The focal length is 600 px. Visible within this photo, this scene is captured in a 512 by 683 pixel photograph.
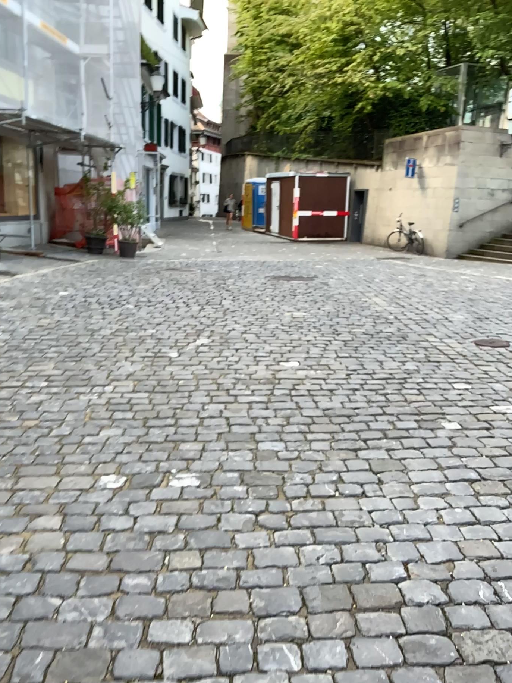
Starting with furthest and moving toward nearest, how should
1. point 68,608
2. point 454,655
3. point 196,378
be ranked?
point 196,378, point 68,608, point 454,655

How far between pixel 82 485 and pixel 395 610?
1548 mm

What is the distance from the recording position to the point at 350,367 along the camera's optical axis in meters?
4.62

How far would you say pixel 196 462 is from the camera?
3041 mm

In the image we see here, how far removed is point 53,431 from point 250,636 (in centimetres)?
199

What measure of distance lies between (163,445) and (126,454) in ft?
0.67

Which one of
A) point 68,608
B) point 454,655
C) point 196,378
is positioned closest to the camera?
point 454,655

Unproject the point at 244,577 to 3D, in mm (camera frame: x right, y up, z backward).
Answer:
(-42, -843, -2139)

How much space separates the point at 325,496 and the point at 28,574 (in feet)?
4.11

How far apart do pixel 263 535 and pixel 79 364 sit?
284cm

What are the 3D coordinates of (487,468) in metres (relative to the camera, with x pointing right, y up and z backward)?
(1.14, -0.62, -2.93)

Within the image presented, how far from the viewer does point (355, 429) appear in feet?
11.3

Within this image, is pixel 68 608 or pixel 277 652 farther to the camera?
pixel 68 608

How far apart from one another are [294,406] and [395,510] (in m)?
1.33

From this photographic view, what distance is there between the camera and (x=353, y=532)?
2398mm

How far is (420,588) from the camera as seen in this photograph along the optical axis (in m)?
2.06

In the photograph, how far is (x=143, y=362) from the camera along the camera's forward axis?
189 inches

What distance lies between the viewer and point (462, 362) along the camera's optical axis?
187 inches

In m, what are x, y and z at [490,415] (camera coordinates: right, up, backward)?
(1.43, -0.45, -3.64)

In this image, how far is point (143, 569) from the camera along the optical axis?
2193 mm

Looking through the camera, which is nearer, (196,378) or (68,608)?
(68,608)

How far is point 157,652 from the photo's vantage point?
180 cm
